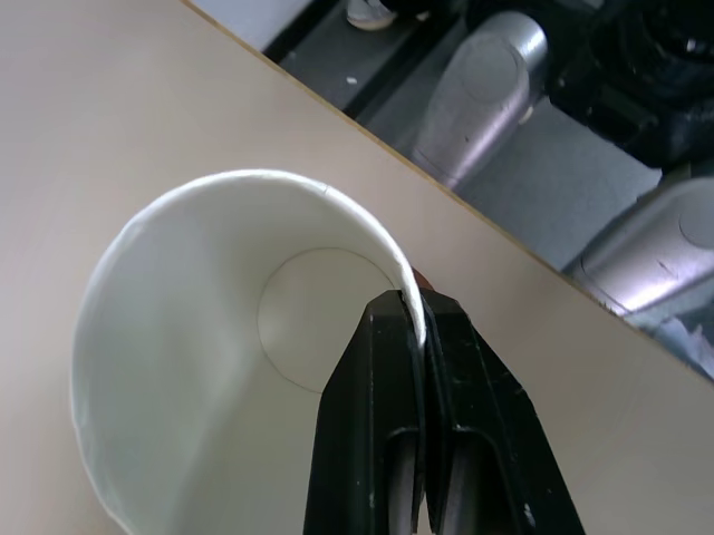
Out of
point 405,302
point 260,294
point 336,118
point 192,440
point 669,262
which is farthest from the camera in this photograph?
point 669,262

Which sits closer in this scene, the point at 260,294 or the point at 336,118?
the point at 260,294

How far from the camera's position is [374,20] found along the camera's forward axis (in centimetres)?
102.9

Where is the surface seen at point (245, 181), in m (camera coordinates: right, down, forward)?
(-0.020, -0.016, 0.079)

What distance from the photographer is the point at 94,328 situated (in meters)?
0.087

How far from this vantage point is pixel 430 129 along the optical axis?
479 millimetres

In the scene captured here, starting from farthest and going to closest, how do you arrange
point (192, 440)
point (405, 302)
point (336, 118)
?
point (336, 118) → point (192, 440) → point (405, 302)

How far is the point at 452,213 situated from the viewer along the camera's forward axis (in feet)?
0.919

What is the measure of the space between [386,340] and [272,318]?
0.276 ft

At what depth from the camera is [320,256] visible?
138 mm

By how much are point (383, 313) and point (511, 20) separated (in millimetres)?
390

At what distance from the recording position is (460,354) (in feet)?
0.218

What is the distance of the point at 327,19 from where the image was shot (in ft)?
3.546

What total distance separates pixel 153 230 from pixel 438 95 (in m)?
0.423

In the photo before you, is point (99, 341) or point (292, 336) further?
point (292, 336)

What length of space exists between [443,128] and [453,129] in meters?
0.013

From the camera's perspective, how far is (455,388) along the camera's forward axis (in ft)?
0.206

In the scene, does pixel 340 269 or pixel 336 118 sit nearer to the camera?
pixel 340 269

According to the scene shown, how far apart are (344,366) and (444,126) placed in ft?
1.418

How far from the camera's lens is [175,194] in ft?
0.267

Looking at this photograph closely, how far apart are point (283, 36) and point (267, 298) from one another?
103.9cm

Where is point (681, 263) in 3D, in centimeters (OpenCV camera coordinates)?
(29.8, -0.6, 40.0)

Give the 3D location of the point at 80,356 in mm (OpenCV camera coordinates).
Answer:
(-54, 17, 85)
